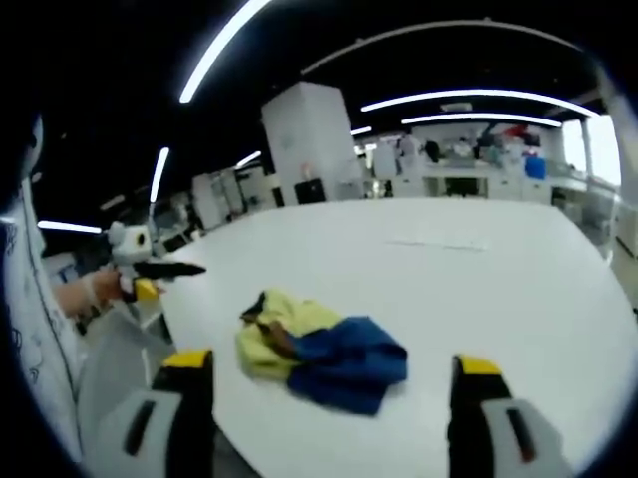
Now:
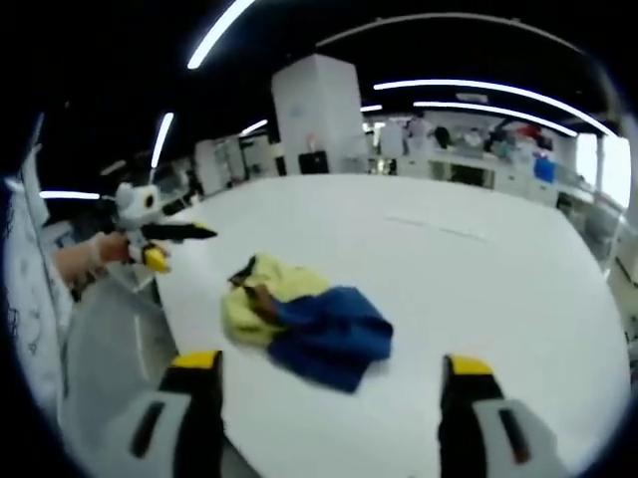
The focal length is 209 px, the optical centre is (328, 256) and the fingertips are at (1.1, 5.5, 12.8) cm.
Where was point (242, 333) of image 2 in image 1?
[259, 368]
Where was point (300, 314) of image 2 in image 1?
[316, 347]
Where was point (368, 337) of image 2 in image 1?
[384, 362]
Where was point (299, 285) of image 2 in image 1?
[311, 318]
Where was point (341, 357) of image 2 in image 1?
[359, 384]
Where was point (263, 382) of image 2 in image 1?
[282, 413]
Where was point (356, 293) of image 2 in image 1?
[369, 322]
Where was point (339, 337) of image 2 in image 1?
[355, 365]
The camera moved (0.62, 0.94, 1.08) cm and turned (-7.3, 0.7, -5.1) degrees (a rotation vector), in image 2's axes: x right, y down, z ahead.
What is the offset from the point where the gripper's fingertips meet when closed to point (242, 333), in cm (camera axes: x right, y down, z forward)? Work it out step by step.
Match in image 1: (259, 368)
Lens distortion: too large to triangulate
Estimated depth ~ 25.4 cm
Right of the camera ~ -11.6 cm
Down from the camera ~ 10.4 cm
From the fingertips = (right, down, depth) - fingertips = (-11.6, 10.4, 25.4) - (1.1, 5.5, 12.8) = (-12.7, 4.9, 12.6) cm
Would the fingertips close on that exact spot? no
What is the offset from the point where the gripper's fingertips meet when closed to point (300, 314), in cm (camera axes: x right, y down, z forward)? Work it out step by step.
Match in image 1: (316, 347)
Lens distortion: small
With the camera's turn undone = (316, 347) rotated by (7.3, -0.7, 5.1) degrees = (307, 315)
Shift in x = 307 - 300 = 7 px, too small to triangulate
Estimated depth ~ 23.7 cm
Right of the camera ~ -3.2 cm
Down from the camera ~ 6.8 cm
From the fingertips = (right, down, depth) - fingertips = (-3.2, 6.8, 23.7) - (1.1, 5.5, 12.8) = (-4.3, 1.3, 10.9) cm
Would the fingertips close on that exact spot? no
